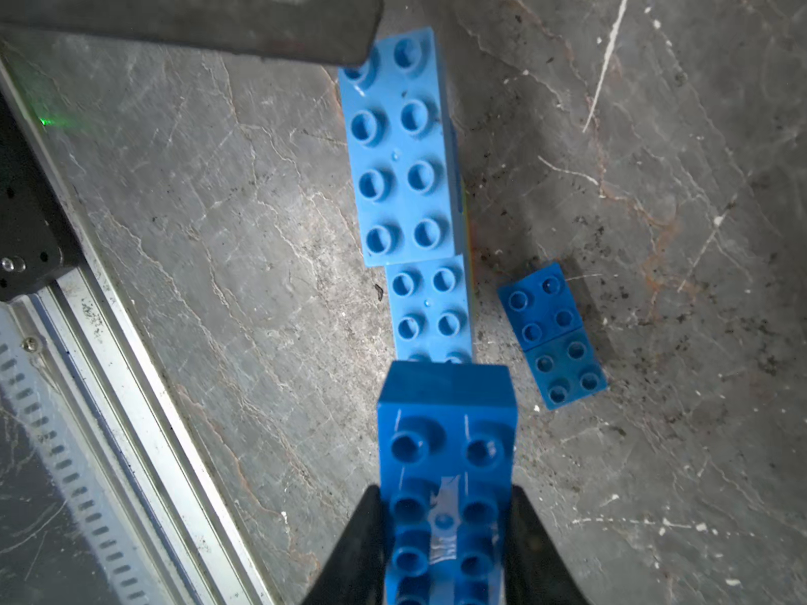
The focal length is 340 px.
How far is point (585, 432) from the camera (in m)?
0.19
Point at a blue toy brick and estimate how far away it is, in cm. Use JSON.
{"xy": [394, 100], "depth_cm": 11.0}
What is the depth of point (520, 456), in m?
0.20
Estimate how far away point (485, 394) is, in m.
0.08
